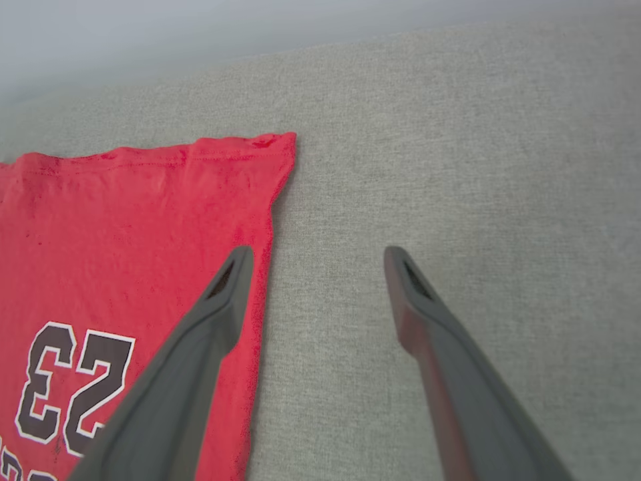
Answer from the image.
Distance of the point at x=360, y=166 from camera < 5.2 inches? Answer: no
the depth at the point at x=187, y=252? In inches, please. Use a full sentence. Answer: The estimated depth of the point at x=187, y=252 from the camera is 8.9 inches.
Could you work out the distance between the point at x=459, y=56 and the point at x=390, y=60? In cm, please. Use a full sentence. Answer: Measured point to point, the point at x=459, y=56 and the point at x=390, y=60 are 5.0 centimeters apart.
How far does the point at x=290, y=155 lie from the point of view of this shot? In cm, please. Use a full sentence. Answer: Measured from the camera, the point at x=290, y=155 is 22.8 centimeters away.
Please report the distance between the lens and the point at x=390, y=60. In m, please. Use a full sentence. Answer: The z-distance from the camera to the point at x=390, y=60 is 0.247 meters.
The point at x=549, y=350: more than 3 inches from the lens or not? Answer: yes
